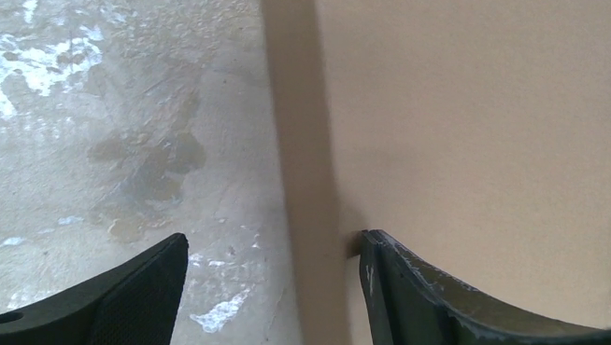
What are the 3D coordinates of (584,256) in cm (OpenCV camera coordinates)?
(14.0, 4.2, 20.2)

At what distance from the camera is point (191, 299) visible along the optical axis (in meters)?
0.194

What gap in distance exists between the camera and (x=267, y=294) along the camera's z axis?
0.686 feet

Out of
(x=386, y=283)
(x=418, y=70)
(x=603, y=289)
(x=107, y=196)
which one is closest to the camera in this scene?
(x=386, y=283)

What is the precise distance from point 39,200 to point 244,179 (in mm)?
87

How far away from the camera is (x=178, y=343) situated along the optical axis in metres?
0.195

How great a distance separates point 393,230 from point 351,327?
0.041m

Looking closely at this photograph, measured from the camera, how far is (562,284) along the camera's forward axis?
0.199 metres

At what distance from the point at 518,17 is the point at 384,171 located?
0.086 meters

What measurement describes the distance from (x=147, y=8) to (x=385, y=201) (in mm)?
127

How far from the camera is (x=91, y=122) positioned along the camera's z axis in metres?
0.166

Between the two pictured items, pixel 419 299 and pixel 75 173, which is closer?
pixel 419 299

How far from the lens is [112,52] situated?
0.541 feet

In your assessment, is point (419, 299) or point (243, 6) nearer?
point (419, 299)

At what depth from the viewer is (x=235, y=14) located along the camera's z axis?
18.2 centimetres

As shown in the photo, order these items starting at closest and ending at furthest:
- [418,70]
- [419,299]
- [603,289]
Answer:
[419,299]
[418,70]
[603,289]

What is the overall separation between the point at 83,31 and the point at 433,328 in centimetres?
16.6

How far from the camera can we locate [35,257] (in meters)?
0.165

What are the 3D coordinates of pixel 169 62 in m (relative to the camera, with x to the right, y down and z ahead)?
(-0.059, -0.048, 0.174)

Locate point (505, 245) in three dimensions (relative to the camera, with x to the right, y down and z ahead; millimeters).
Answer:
(91, 33, 182)

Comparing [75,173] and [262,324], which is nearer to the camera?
[75,173]

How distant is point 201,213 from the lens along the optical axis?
0.621 feet

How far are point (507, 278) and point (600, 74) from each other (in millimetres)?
105
